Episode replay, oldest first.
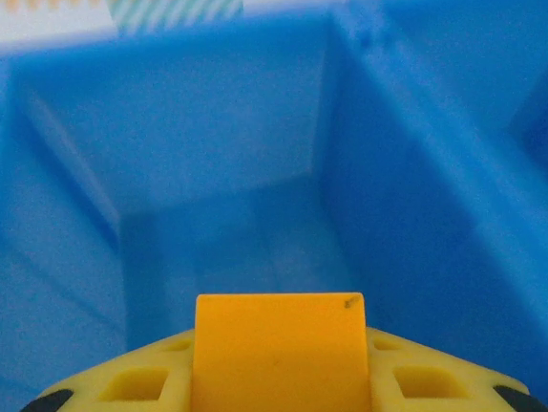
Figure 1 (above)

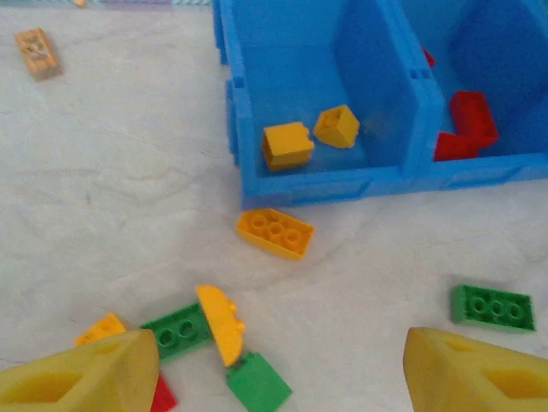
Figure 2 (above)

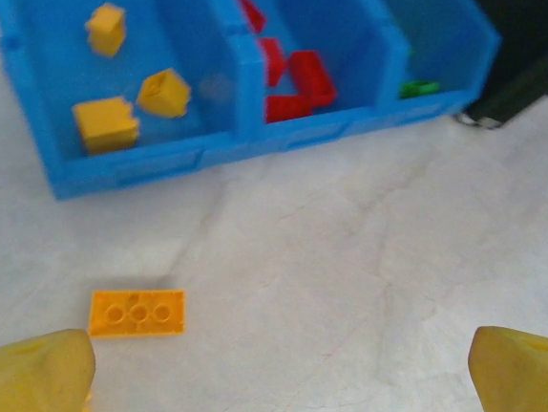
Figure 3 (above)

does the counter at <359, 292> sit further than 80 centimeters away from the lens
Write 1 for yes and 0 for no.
0
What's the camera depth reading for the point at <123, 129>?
30.7 centimeters.
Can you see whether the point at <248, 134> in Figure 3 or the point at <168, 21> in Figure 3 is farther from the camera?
The point at <168, 21> in Figure 3.
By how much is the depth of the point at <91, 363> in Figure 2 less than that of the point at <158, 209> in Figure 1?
15.9 centimeters.
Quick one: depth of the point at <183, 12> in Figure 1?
25.3 centimeters.
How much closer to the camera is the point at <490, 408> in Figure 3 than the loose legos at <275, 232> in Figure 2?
25.0 centimeters.
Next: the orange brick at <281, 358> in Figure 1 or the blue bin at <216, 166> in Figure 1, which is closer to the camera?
The orange brick.
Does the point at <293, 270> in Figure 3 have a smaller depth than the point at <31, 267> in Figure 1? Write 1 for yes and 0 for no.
0
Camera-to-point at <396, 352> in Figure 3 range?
34.2 centimeters.
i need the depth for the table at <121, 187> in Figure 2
35.5 centimeters.
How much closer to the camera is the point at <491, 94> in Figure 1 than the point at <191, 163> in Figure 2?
14.6 centimeters.
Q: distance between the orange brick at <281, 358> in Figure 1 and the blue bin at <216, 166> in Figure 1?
16.0 centimeters.
